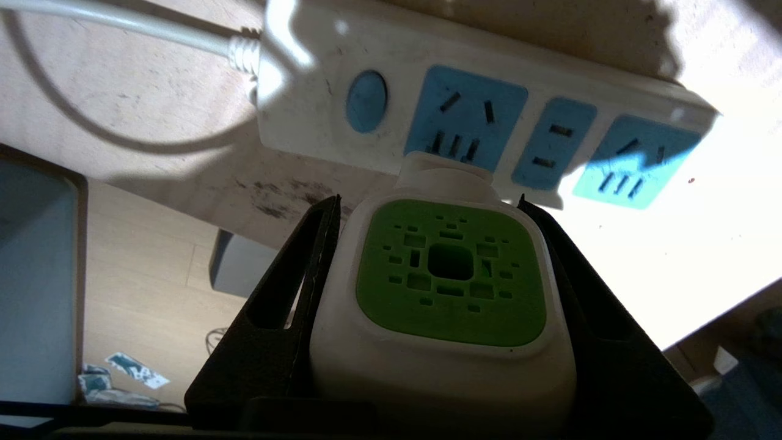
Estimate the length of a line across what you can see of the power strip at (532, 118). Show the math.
Actual size ≈ 15.4 cm
Edge pixels: (260, 61), (688, 152)
Size in pixels = √((688 − 260)² + (152 − 61)²) = 438 px
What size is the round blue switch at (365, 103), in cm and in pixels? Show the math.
Actual size ≈ 2.1 cm
Edge pixels: (360, 132), (372, 70)
Size in pixels = √((372 − 360)² + (132 − 70)²) = 63 px
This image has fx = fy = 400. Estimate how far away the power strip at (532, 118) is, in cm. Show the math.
Depth = focal length × actual size / size in pixels = 400 × 15.4 / 438 = 14.1 cm
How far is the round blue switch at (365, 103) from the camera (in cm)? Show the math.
Depth = focal length × actual size / size in pixels = 400 × 2.1 / 63 = 13.3 cm
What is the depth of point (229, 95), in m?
0.158
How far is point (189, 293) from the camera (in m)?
1.203
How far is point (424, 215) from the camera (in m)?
0.099
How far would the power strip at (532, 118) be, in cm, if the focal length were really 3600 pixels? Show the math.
Depth = focal length × actual size / size in pixels = 3600 × 15.4 / 438 = 126.6 cm
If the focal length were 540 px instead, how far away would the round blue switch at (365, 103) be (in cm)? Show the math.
Depth = focal length × actual size / size in pixels = 540 × 2.1 / 63 = 18.0 cm
